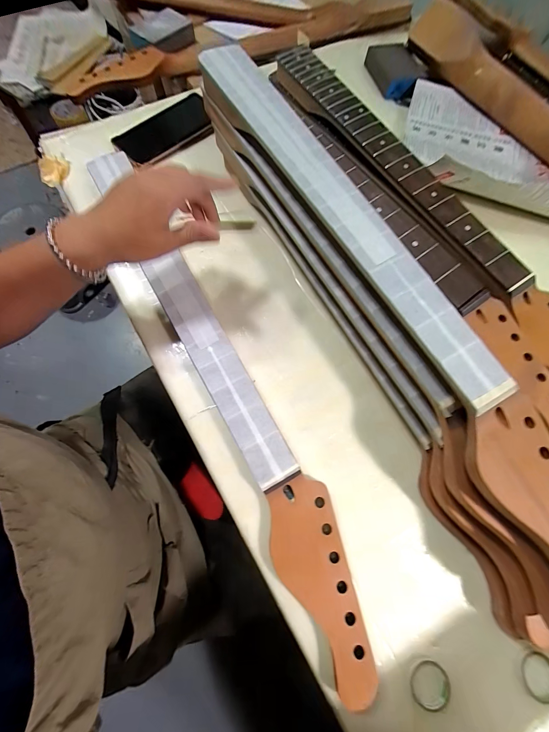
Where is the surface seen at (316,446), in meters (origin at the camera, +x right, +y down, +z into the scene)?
(0.045, 0.088, 0.303)

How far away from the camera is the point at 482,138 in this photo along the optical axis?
17.57 inches

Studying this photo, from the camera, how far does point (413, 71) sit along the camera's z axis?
1.791 feet

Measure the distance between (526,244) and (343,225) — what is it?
1.089 ft

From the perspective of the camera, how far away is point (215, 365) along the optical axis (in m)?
0.30

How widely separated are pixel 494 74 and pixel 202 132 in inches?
17.07

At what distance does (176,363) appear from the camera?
1.075ft

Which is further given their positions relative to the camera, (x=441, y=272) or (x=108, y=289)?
(x=108, y=289)

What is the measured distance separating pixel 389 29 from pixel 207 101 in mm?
452

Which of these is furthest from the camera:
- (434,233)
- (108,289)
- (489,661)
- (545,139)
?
(108,289)

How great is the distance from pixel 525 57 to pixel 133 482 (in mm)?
940

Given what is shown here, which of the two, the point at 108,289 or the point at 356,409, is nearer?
the point at 356,409

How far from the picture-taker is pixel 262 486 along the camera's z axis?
264 mm

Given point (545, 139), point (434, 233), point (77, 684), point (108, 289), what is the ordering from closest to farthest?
point (77, 684) → point (434, 233) → point (545, 139) → point (108, 289)

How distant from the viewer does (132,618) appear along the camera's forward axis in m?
0.32

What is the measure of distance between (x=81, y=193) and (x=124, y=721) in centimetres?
126.3

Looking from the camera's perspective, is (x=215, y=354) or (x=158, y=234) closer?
(x=158, y=234)

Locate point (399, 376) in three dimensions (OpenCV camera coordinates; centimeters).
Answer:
(12.5, 1.1, 28.4)

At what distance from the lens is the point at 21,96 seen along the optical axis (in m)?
0.94

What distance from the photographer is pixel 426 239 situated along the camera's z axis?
0.33 m

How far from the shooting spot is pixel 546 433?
231 mm

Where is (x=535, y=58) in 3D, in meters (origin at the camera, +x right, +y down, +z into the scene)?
(0.429, -0.506, 0.482)

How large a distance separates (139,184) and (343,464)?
0.33 m
